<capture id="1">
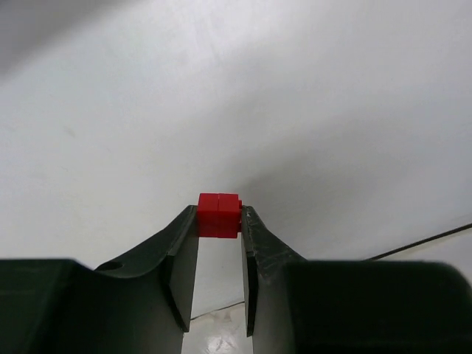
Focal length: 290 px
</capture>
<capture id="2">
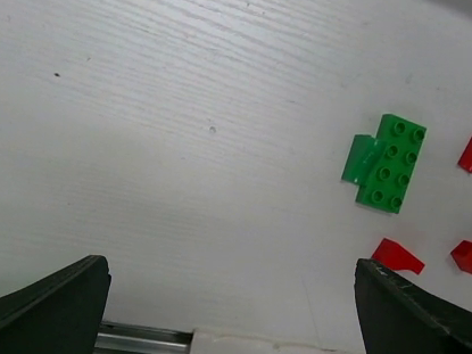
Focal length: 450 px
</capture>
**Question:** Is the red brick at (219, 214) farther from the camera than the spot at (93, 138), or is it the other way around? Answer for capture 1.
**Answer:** When the red brick at (219, 214) and the spot at (93, 138) are compared by camera distance, the farther is the spot at (93, 138).

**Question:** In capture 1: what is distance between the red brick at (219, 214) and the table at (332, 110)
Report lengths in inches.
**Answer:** The real-world distance between the red brick at (219, 214) and the table at (332, 110) is approximately 4.6 inches.

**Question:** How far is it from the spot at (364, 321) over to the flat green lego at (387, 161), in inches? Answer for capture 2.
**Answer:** The 3D distance between the spot at (364, 321) and the flat green lego at (387, 161) comes to 7.5 inches.

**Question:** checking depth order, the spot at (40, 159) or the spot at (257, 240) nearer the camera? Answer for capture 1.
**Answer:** The nearer to the camera, of the spot at (40, 159) and the spot at (257, 240), is the spot at (257, 240).

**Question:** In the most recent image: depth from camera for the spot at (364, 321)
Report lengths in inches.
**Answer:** Relative to the camera, the spot at (364, 321) sits at a depth of 5.2 inches.

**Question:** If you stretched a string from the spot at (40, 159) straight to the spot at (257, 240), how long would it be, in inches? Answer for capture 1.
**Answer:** The distance separating the spot at (40, 159) and the spot at (257, 240) is roughly 8.1 inches.

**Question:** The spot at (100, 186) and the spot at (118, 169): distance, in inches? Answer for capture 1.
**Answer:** Measured in 3D, the distance from the spot at (100, 186) to the spot at (118, 169) is 0.9 inches.

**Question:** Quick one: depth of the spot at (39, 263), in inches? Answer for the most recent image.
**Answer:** The distance between the lens and the spot at (39, 263) is 10.4 inches.

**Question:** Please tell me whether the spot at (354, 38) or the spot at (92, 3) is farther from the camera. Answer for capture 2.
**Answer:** In terms of distance to the camera, between the spot at (354, 38) and the spot at (92, 3) the larger belongs to the spot at (354, 38).

